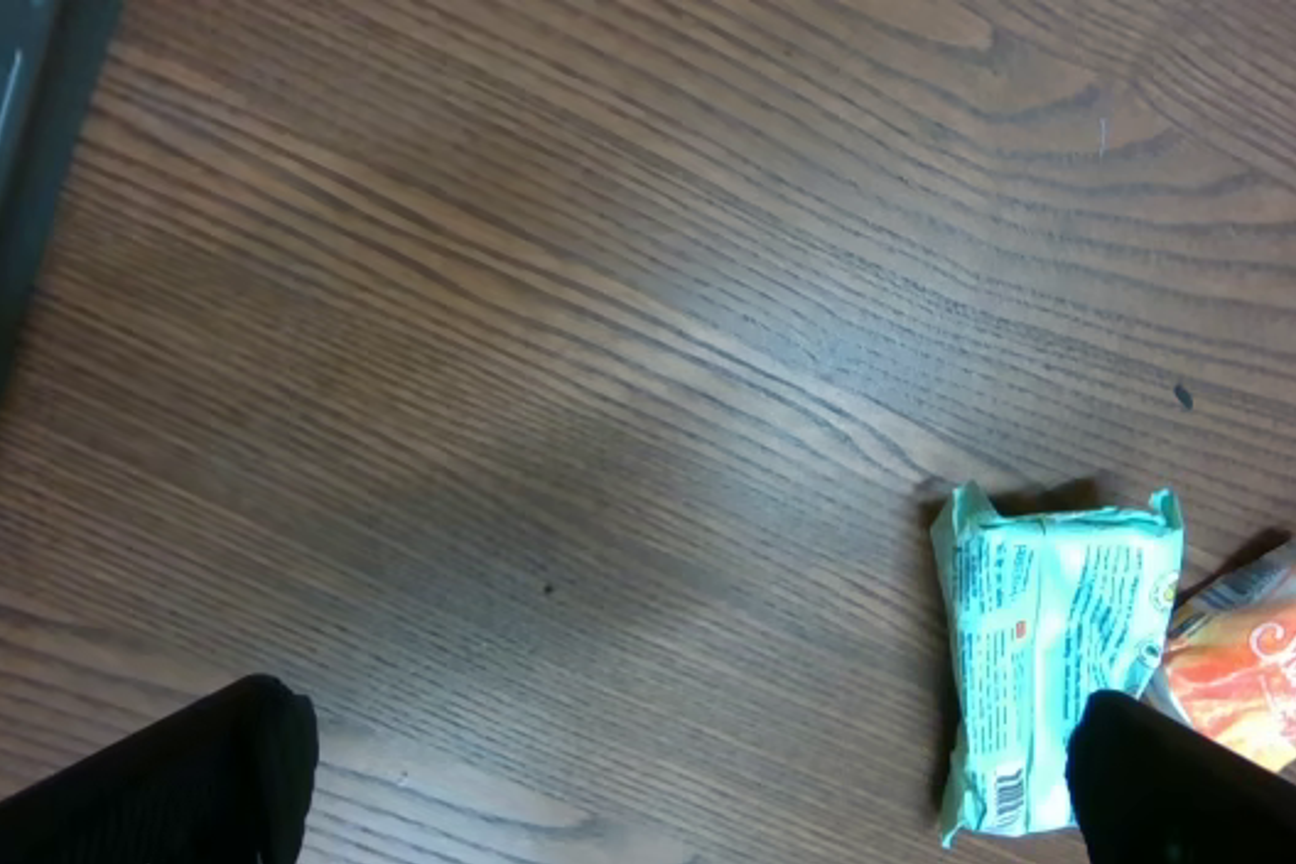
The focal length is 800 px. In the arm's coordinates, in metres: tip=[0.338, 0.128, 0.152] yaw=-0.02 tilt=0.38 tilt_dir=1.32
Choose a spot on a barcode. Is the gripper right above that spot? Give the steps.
Barcode: pixel (1012, 781)
Going straight down, the gripper lands at: (635, 506)
Error right in the picture ~ 0.119 m
Error up in the picture ~ -0.085 m
Picture right, in the arm's axes = (cos(yaw), sin(yaw)) = (cos(-0.02), sin(-0.02)) = (1.000, -0.020)
Picture up, in the arm's axes = (-sin(yaw), cos(yaw)) = (0.020, 1.000)
Move = error right * picture right + error up * picture up = 0.119 * (1.000, -0.020) + (-0.085) * (0.020, 1.000) = (0.117, -0.087) m
Goal = tip + move = (0.338, 0.128) + (0.117, -0.087) = (0.455, 0.041) m
Length of the move = sqrt(0.117**2 + (-0.087)**2) = 0.146 m
Lined up (within 0.02 m)? 0.146 >= 0.02, so no
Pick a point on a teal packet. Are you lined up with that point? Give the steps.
Teal packet: pixel (1061, 578)
Going straight down, the gripper lands at: (635, 506)
Error right in the picture ~ 0.126 m
Error up in the picture ~ -0.016 m
Picture right, in the arm's axes = (cos(yaw), sin(yaw)) = (cos(-0.02), sin(-0.02)) = (1.000, -0.020)
Picture up, in the arm's axes = (-sin(yaw), cos(yaw)) = (0.020, 1.000)
Move = error right * picture right + error up * picture up = 0.126 * (1.000, -0.020) + (-0.016) * (0.020, 1.000) = (0.126, -0.019) m
Goal = tip + move = (0.338, 0.128) + (0.126, -0.019) = (0.464, 0.109) m
Length of the move = sqrt(0.126**2 + (-0.019)**2) = 0.127 m
Lined up (within 0.02 m)? 0.127 >= 0.02, so no
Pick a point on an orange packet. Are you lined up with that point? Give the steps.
Orange packet: pixel (1289, 651)
Going straight down, the gripper lands at: (635, 506)
Error right in the picture ~ 0.205 m
Error up in the picture ~ -0.042 m
Picture right, in the arm's axes = (cos(yaw), sin(yaw)) = (cos(-0.02), sin(-0.02)) = (1.000, -0.020)
Picture up, in the arm's axes = (-sin(yaw), cos(yaw)) = (0.020, 1.000)
Move = error right * picture right + error up * picture up = 0.205 * (1.000, -0.020) + (-0.042) * (0.020, 1.000) = (0.204, -0.046) m
Goal = tip + move = (0.338, 0.128) + (0.204, -0.046) = (0.542, 0.082) m
Length of the move = sqrt(0.204**2 + (-0.046)**2) = 0.209 m
Lined up (within 0.02 m)? 0.209 >= 0.02, so no
